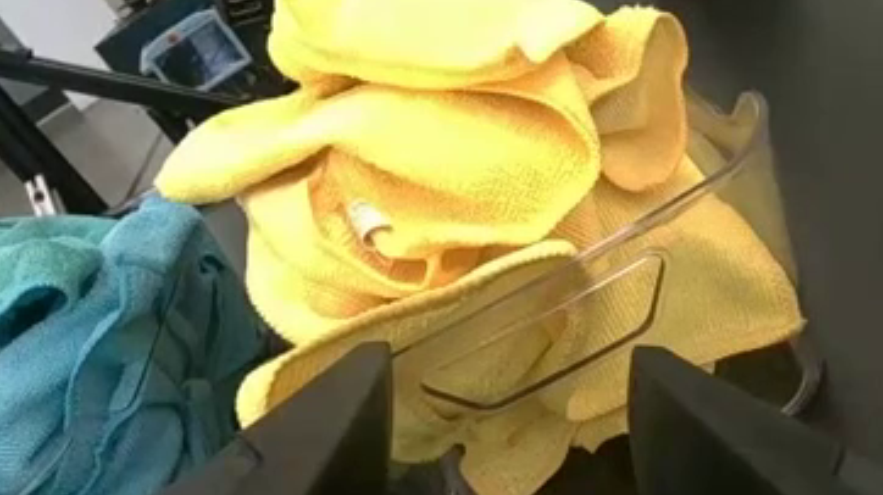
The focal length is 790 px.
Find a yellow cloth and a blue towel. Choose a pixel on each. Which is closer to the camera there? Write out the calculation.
Yellow cloth: at (474, 142), depth ≈ 24.4 cm
Blue towel: at (57, 340), depth ≈ 31.9 cm
Depths: 24.4 < 31.9
Answer: yellow cloth
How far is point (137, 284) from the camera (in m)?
0.335
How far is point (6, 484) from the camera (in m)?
0.303
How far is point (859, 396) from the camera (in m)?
0.257
